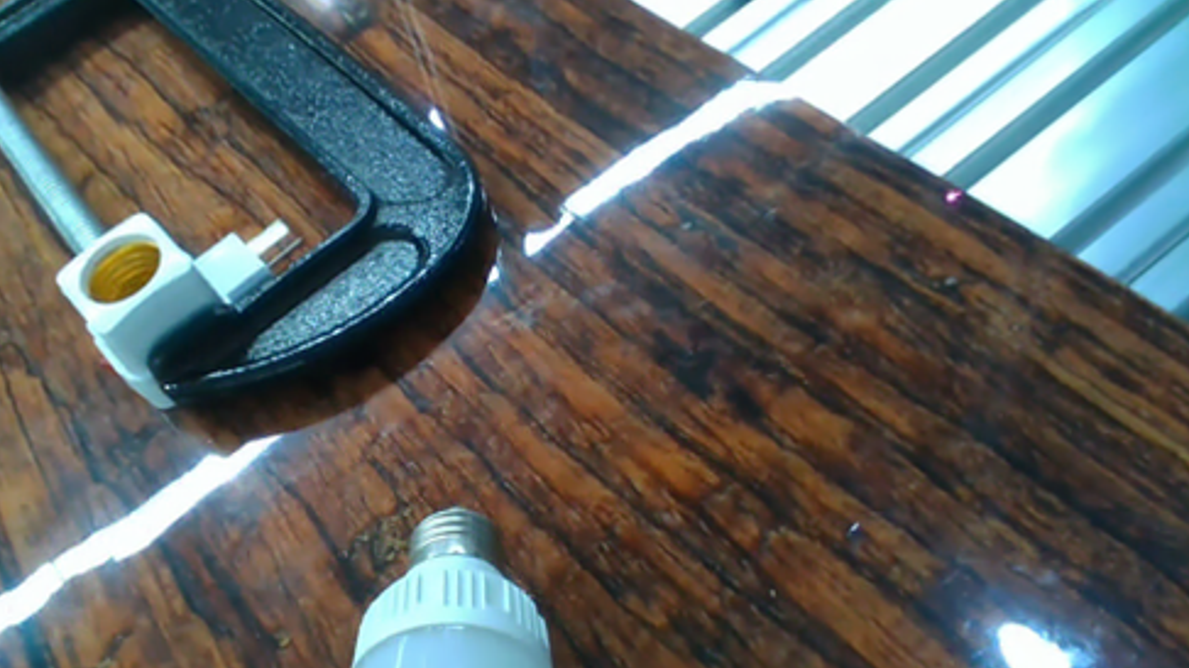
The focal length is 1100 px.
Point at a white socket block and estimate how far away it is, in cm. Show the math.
Position in the image: (128, 324)
Endpoints: (101, 349), (197, 273)
Apparent size = sqrt((197 - 101)**2 + (349 - 273)**2) = 122 px
Physical size ~ 3.9 cm
Distance = focal length * physical size / apparent size = 1100 * 3.9 / 122 = 35.2 cm
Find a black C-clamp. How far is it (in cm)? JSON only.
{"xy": [307, 311], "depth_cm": 37.6}
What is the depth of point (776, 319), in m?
0.34
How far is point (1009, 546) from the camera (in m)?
0.29
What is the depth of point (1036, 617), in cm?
28.0
